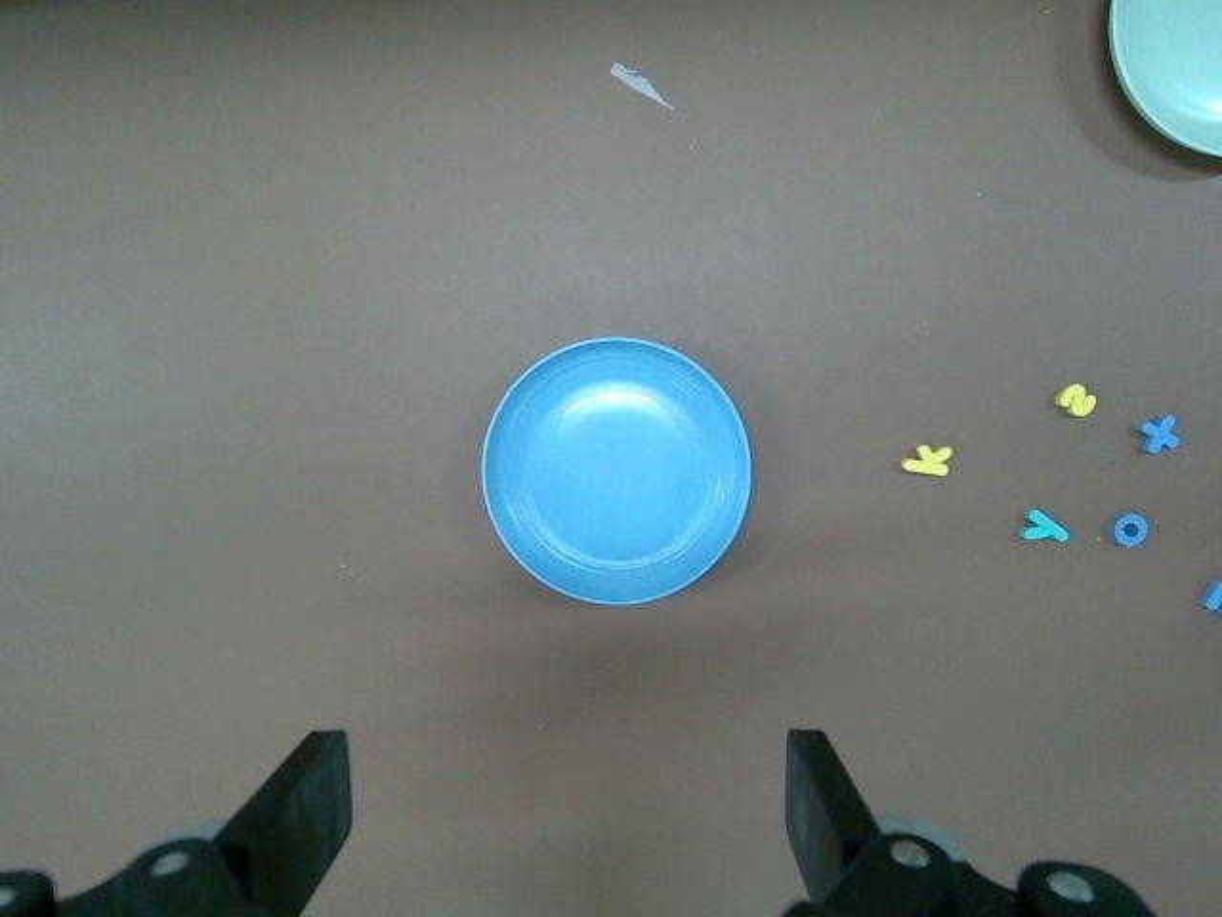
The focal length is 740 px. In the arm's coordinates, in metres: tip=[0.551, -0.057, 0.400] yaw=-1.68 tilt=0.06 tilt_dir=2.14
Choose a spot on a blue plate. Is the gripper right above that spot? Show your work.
Blue plate: pixel (617, 453)
Going straight down, the gripper lands at: (628, 482)
Error right in the picture ~ -0.007 m
Error up in the picture ~ 0.022 m
Picture right, in the arm's axes = (cos(yaw), sin(yaw)) = (cos(-1.68), sin(-1.68)) = (-0.109, -0.994)
Picture up, in the arm's axes = (-sin(yaw), cos(yaw)) = (0.994, -0.109)
Move = error right * picture right + error up * picture up = -0.007 * (-0.109, -0.994) + 0.022 * (0.994, -0.109) = (0.023, 0.005) m
New position = tip + move = (0.551, -0.057) + (0.023, 0.005) = (0.574, -0.052) m
Length of the move = sqrt(0.023**2 + 0.005**2) = 0.024 m
Lined up (within 0.02 m)? 0.024 >= 0.02, so no
